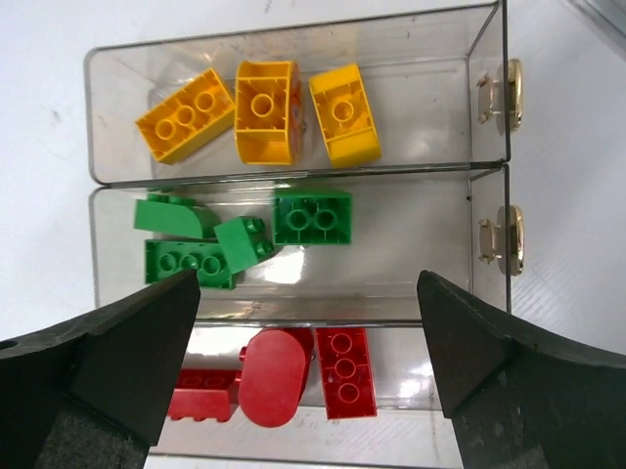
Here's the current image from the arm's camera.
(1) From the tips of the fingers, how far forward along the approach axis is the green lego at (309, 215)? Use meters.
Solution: The green lego at (309, 215) is 0.080 m ahead.
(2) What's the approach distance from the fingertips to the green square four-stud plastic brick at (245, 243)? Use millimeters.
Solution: Around 63 mm forward.
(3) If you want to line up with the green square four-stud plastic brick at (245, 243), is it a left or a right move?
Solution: Left, judging by the image.
